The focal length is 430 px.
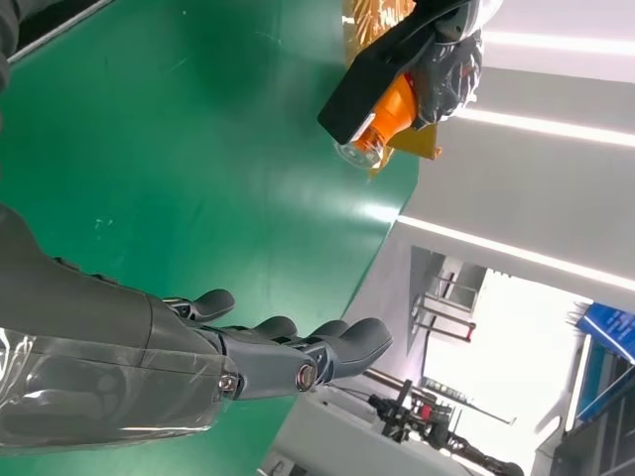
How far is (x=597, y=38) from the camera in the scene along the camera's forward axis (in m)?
1.031

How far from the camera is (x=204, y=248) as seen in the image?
0.445m

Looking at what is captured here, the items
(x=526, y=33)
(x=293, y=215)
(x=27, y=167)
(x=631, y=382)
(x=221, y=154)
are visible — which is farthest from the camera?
(x=631, y=382)

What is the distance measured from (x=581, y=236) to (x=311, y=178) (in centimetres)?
106.4

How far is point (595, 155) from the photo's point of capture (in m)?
1.161

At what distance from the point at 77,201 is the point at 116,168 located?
0.129ft

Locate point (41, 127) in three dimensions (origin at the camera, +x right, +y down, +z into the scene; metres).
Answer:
(-0.174, -0.070, 0.257)

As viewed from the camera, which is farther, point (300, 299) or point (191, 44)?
point (300, 299)

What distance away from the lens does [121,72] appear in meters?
0.297

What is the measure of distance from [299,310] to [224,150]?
36.7 cm

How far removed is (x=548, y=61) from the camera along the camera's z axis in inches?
44.11

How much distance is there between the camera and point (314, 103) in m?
0.563

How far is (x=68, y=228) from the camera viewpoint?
29.5 centimetres

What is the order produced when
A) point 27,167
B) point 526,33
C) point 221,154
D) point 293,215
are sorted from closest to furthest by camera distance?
point 27,167
point 221,154
point 293,215
point 526,33

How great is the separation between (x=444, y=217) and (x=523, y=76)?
1.694 feet

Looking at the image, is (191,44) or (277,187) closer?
(191,44)

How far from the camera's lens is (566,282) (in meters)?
1.439

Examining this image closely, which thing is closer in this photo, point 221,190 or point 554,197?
point 221,190

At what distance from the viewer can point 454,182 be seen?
1394 millimetres

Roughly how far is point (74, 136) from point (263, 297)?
0.360m

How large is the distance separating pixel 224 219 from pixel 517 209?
3.766 ft

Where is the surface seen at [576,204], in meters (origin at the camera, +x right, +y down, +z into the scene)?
(0.740, -0.095, 1.267)

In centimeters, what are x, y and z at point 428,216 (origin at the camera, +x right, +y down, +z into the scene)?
(38.3, -7.4, 152.0)
